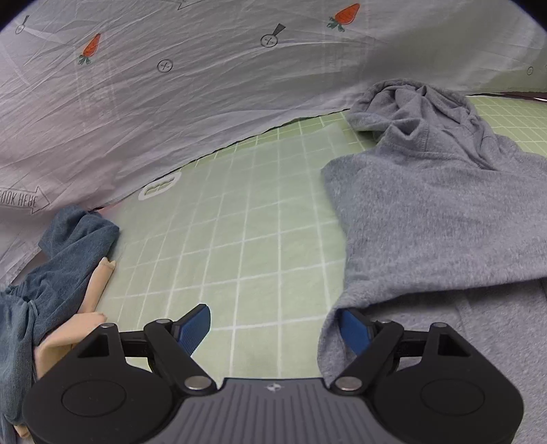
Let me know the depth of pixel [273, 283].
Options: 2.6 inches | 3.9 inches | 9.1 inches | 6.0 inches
9.1 inches
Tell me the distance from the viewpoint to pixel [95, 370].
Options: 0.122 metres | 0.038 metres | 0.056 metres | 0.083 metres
0.056 metres
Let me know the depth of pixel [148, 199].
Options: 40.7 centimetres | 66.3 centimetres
40.7 centimetres
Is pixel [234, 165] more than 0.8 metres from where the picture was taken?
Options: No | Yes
No
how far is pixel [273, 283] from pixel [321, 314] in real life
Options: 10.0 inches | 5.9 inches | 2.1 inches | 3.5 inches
2.1 inches
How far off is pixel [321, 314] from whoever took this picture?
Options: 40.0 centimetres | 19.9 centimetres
19.9 centimetres
